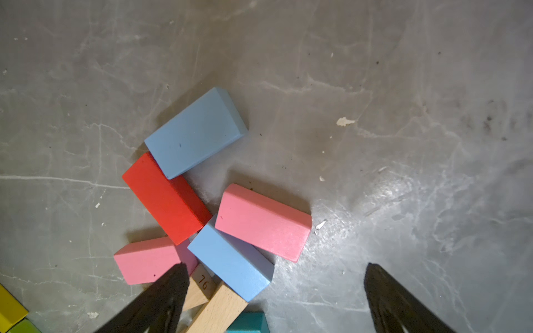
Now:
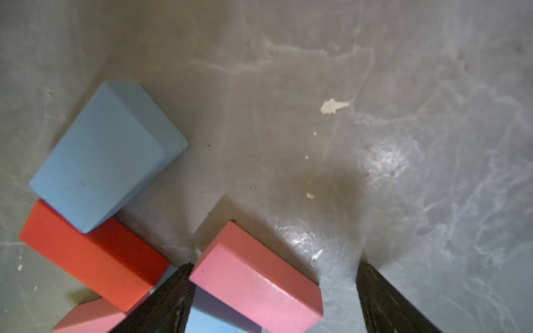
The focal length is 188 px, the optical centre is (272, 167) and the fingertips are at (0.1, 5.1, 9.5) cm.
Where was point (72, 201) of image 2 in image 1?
[169, 156]
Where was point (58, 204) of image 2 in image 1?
[158, 157]
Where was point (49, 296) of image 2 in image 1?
[110, 232]
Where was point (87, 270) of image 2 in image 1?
[160, 207]
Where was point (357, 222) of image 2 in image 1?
[351, 204]
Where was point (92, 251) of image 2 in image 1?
[169, 193]
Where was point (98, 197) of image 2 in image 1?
[186, 155]
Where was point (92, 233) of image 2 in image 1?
[173, 180]
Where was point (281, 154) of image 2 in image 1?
[307, 147]
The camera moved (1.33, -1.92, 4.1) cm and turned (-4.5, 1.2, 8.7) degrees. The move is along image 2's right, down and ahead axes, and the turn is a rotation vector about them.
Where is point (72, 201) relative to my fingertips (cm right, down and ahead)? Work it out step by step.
In image 1: (169, 156)
Lens distortion: small
Without the rotation = (169, 156) rotated by (4.5, -1.2, -8.7) degrees = (162, 157)
Shift in x = 162 - 72 = 90 px
Pixels from centre = 162 - 272 = -110 px
Depth = (focal length * move right - pixels from centre * move ahead) / shift = (188 * 1.33 - (-110) * 4.1) / 90 = (250.04 - (-451)) / 90 = 701.04 / 90 = 7.8 cm
Right of the camera = (x - centre x) * depth / focal length = (72 - 272) * 7.8 / 188 = -8.3 cm
Down from the camera = (y - centre y) * depth / focal length = (201 - 167) * 7.8 / 188 = 1.4 cm
Offset = (right, down, depth) - fingertips = (-8.3, 1.4, 7.8) - (0.1, 5.1, 9.5) = (-8.4, -3.7, -1.7) cm
Between the fingers? no
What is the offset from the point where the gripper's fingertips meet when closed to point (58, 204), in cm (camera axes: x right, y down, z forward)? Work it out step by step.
In image 1: (158, 157)
Lens distortion: small
Without the rotation = (158, 157) rotated by (4.5, -1.2, -8.7) degrees = (151, 160)
Shift in x = 151 - 58 = 93 px
Pixels from centre = 151 - 272 = -121 px
Depth = (focal length * move right - pixels from centre * move ahead) / shift = (188 * 1.33 - (-121) * 4.1) / 93 = (250.04 - (-496.1)) / 93 = 746.14 / 93 = 8.0 cm
Right of the camera = (x - centre x) * depth / focal length = (58 - 272) * 8.0 / 188 = -9.1 cm
Down from the camera = (y - centre y) * depth / focal length = (204 - 167) * 8.0 / 188 = 1.6 cm
Offset = (right, down, depth) - fingertips = (-9.1, 1.6, 8.0) - (0.1, 5.1, 9.5) = (-9.2, -3.5, -1.5) cm
Between the fingers? no
